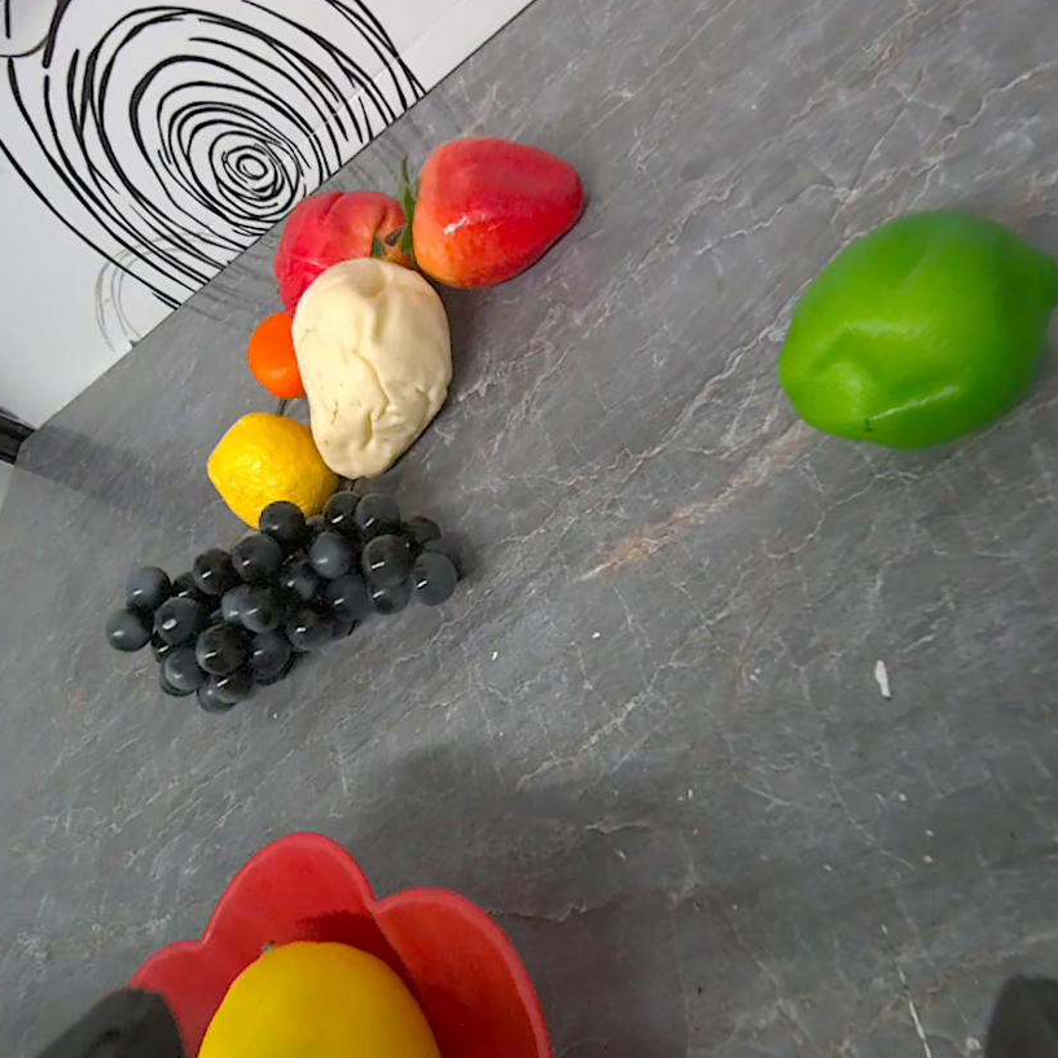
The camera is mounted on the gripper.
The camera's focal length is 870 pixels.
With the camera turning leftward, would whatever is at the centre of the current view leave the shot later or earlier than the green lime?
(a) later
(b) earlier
(a) later
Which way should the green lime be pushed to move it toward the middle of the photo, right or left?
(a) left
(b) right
(a) left
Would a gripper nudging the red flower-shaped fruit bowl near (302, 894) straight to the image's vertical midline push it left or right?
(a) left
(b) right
(b) right
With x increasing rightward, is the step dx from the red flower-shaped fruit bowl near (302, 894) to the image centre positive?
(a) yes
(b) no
(a) yes
